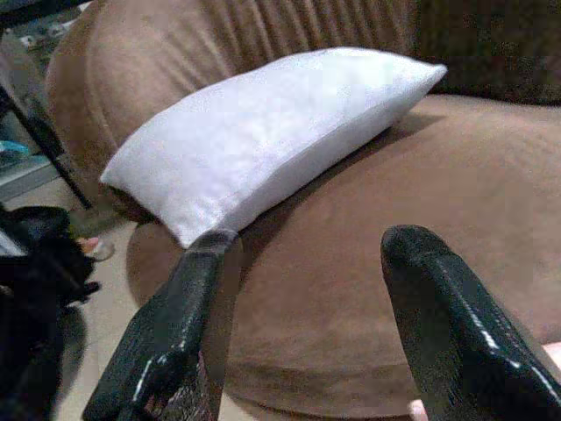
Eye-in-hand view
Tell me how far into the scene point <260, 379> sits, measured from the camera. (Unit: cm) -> Around 39.6 cm.
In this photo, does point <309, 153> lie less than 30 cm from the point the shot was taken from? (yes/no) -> no
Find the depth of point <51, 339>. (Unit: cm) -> It's about 84.8 cm away.
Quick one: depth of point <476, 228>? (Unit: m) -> I'd estimate 0.371 m.
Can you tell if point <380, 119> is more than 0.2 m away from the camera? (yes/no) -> yes
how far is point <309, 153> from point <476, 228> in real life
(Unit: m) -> Roughly 0.193 m in a straight line.
